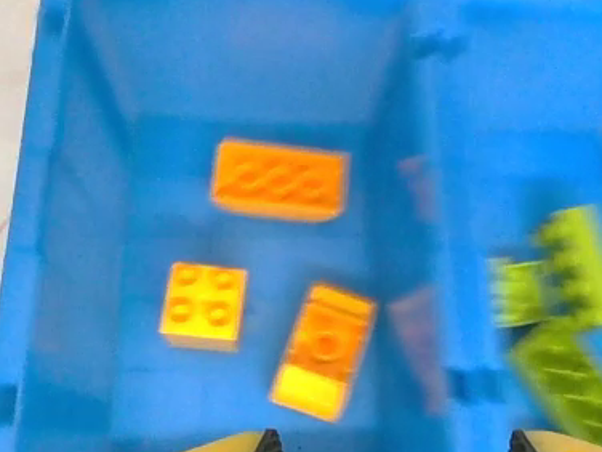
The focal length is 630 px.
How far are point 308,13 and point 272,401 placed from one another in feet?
0.590

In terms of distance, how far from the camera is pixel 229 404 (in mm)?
307

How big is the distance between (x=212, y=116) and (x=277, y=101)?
3.9cm

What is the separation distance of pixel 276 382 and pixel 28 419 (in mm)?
128

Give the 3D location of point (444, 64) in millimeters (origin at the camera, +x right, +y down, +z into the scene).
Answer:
(58, -66, 252)

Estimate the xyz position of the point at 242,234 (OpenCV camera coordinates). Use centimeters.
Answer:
(-2.9, 0.5, 33.4)

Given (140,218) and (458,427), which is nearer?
(458,427)

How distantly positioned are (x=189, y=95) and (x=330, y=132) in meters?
0.078

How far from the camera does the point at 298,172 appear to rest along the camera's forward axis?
0.325m

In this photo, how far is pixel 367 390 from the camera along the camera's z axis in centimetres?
31.0

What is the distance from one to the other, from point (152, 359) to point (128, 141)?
0.111 metres

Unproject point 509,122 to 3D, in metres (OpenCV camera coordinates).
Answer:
(0.121, -0.060, 0.355)

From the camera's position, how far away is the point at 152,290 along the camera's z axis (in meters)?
0.322

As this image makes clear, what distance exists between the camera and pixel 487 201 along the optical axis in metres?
0.350

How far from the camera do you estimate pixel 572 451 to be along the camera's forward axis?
77mm

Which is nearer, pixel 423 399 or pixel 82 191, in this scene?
pixel 423 399

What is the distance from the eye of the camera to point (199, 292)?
286mm

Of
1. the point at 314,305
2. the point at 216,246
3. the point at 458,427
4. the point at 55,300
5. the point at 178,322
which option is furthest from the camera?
the point at 216,246

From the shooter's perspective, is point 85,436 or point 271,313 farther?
point 271,313

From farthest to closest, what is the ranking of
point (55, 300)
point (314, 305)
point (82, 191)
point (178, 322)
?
point (314, 305) → point (178, 322) → point (82, 191) → point (55, 300)

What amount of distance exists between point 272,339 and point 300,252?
0.154 feet

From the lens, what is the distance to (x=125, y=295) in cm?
32.0

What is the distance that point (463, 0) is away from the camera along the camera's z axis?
261 millimetres
